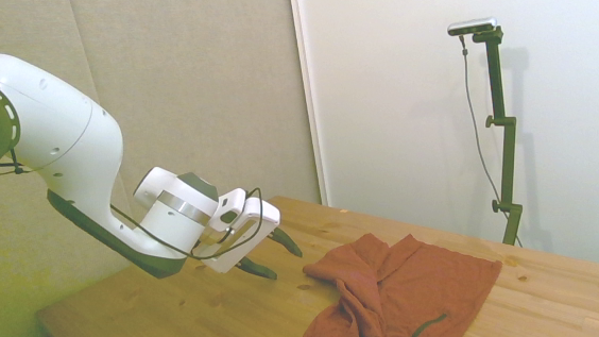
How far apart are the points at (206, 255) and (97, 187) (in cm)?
36.0
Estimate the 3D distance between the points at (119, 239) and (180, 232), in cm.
9.5
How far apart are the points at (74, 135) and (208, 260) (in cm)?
45.3
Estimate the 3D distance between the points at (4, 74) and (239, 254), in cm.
54.0
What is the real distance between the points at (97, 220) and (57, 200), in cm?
5.5
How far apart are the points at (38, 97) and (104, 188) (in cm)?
14.8
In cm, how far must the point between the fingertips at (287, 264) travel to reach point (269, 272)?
4.4
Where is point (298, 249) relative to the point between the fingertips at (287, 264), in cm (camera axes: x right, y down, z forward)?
2.7, -3.7, -1.7
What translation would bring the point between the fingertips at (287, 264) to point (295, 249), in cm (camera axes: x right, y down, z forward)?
2.2, -3.9, -2.8
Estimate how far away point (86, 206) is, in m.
0.556
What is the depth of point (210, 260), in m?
0.877
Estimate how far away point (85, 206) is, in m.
0.555
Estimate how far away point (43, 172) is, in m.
0.520
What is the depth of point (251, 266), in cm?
90.1
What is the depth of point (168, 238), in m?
0.678
